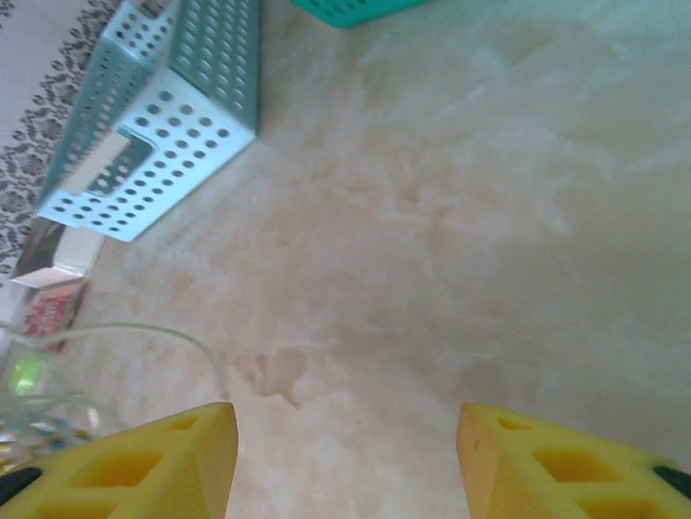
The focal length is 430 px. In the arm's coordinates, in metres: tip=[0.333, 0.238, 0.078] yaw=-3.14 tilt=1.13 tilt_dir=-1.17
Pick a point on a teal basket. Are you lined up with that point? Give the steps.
Teal basket: pixel (351, 16)
Where the gripper would land, going straight down: (482, 452)
Offset right in the image: about -0.035 m
Offset up in the image: about 0.266 m
Image right, in the arm's axes = (cos(yaw), sin(yaw)) = (cos(-3.14), sin(-3.14)) = (-1.000, -0.002)
Image up, in the arm's axes = (-sin(yaw), cos(yaw)) = (0.002, -1.000)
Move = offset right * image right + offset up * image up = -0.035 * (-1.000, -0.002) + 0.266 * (0.002, -1.000) = (0.036, -0.266) m
Goal = tip + move = (0.333, 0.238) + (0.036, -0.266) = (0.369, -0.028) m
Length of the move = sqrt(0.036^2 + (-0.266)^2) = 0.268 m
Lined up (within 0.02 m)? 0.268 >= 0.02, so no
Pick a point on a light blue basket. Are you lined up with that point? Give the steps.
Light blue basket: pixel (166, 107)
Where the gripper would land, going straight down: (482, 452)
Offset right in the image: about -0.153 m
Offset up in the image: about 0.219 m
Image right, in the arm's axes = (cos(yaw), sin(yaw)) = (cos(-3.14), sin(-3.14)) = (-1.000, -0.002)
Image up, in the arm's axes = (-sin(yaw), cos(yaw)) = (0.002, -1.000)
Move = offset right * image right + offset up * image up = -0.153 * (-1.000, -0.002) + 0.219 * (0.002, -1.000) = (0.153, -0.219) m
Goal = tip + move = (0.333, 0.238) + (0.153, -0.219) = (0.486, 0.019) m
Length of the move = sqrt(0.153^2 + (-0.219)^2) = 0.267 m
Lined up (within 0.02 m)? 0.267 >= 0.02, so no
